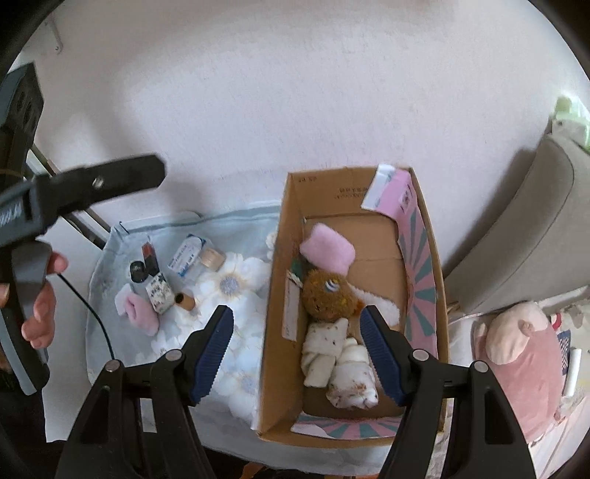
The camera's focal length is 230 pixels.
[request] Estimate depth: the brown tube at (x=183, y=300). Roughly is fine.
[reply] 0.31 metres
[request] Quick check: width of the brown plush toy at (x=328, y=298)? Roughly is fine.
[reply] 0.06 metres
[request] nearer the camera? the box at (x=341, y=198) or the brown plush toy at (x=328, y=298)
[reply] The brown plush toy
